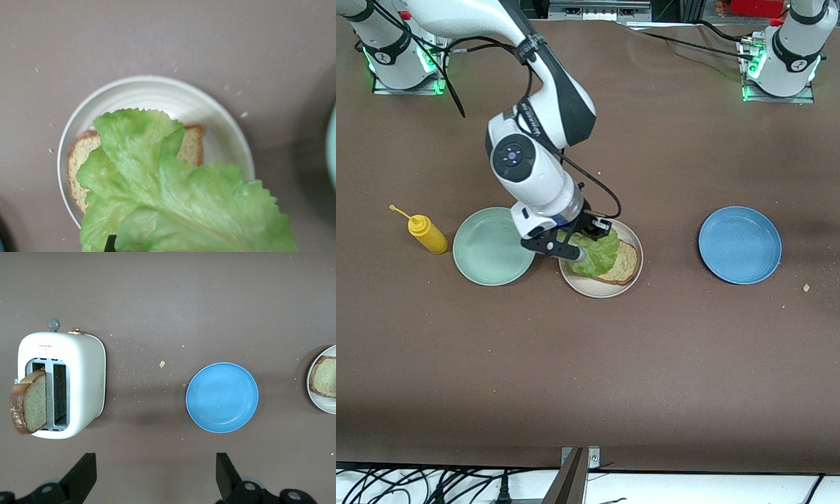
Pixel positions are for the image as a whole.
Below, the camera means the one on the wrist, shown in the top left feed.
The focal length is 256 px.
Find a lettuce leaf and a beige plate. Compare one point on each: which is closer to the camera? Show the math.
Lettuce leaf: pixel (178, 217), depth: about 12.1 cm
Beige plate: pixel (221, 128), depth: about 22.5 cm
Comparison: 12.1 < 22.5
Closer: lettuce leaf
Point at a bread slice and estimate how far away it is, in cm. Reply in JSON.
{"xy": [76, 157], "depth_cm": 27.3}
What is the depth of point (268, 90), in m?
0.22
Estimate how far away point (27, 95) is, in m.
0.30
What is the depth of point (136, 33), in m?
0.25
